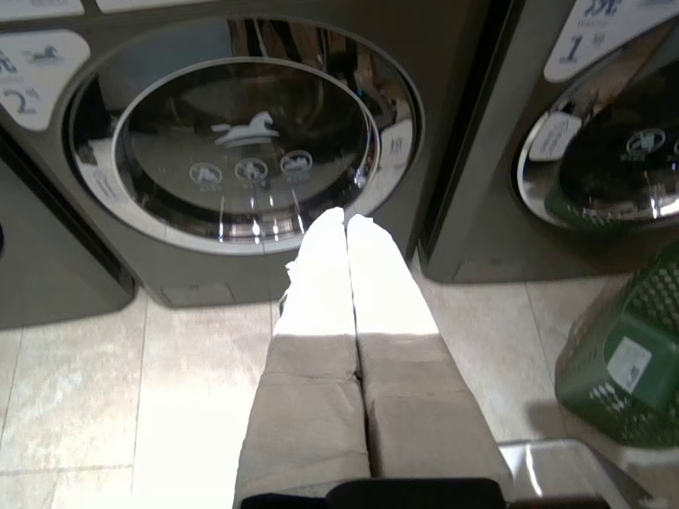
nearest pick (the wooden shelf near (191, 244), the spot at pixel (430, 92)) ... no wooden shelf in view
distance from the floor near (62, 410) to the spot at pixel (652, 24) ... 1.334 m
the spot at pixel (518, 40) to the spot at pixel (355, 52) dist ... 0.212 m
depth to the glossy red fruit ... can't see any glossy red fruit
